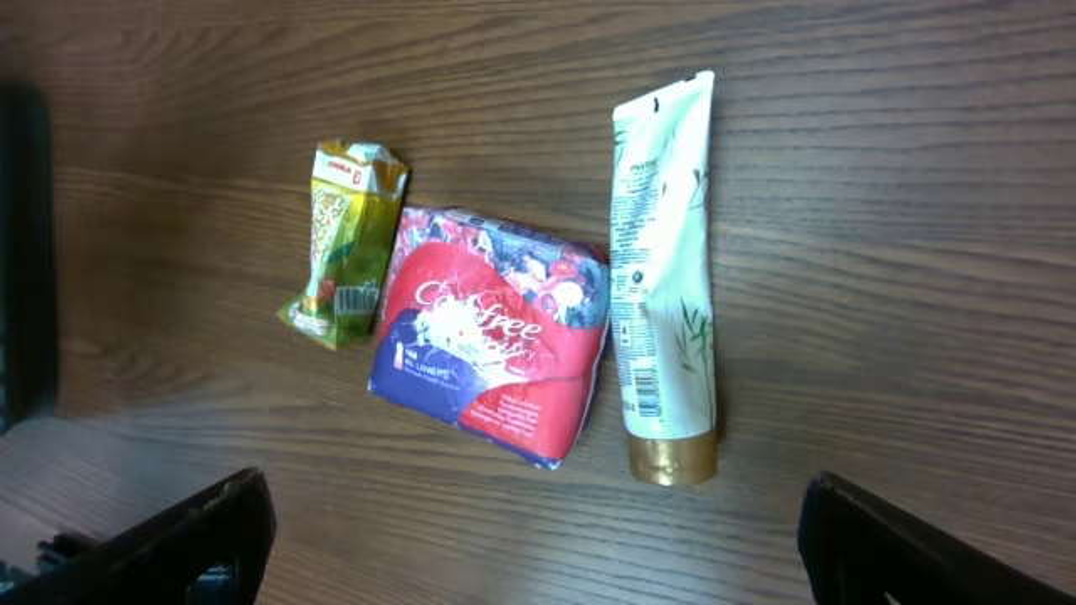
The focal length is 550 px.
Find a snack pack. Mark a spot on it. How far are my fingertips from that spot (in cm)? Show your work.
Where the fingertips would meet: pixel (531, 500), depth ≈ 9.5 cm
Snack pack: pixel (343, 241), depth ≈ 34.8 cm
Forward = object depth - fingertip depth = 34.8 - 9.5 = 25.3 cm
Right of the fingertips ≈ -12.1 cm
Down from the fingertips ≈ -7.2 cm
Straight-line distance = √(forward² + right² + down²) = √(25.3² + (-12.1)² + (-7.2)²) = 29.0 cm
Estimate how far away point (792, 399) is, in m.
0.303
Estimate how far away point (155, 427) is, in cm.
49.0
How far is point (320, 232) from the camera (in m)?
0.347
